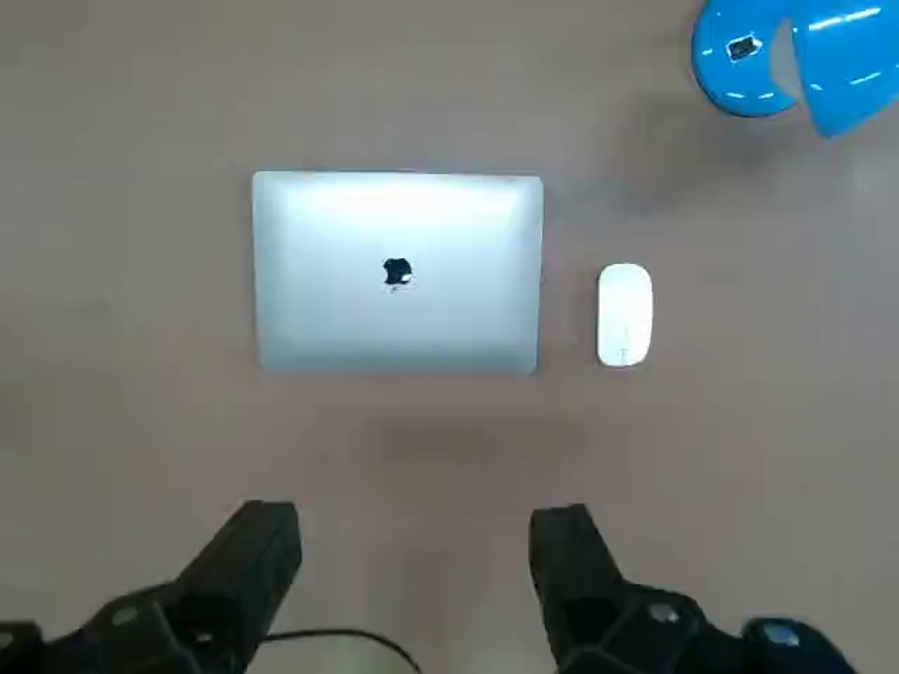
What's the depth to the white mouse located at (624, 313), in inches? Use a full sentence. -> From where the picture was taken, the white mouse located at (624, 313) is about 23.2 inches away.
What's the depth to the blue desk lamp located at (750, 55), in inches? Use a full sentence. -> From where the picture was taken, the blue desk lamp located at (750, 55) is about 21.4 inches away.
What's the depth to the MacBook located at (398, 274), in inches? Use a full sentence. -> From where the picture was taken, the MacBook located at (398, 274) is about 22.9 inches away.
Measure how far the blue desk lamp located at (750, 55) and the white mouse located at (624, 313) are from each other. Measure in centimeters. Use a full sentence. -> A straight line from the blue desk lamp located at (750, 55) to the white mouse located at (624, 313) would be 28.7 centimeters long.
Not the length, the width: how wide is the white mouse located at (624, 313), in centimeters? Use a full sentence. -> The white mouse located at (624, 313) is roughly 6.2 centimeters across.
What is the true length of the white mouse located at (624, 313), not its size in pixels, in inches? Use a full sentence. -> The estimated length of the white mouse located at (624, 313) is 4.5 inches.
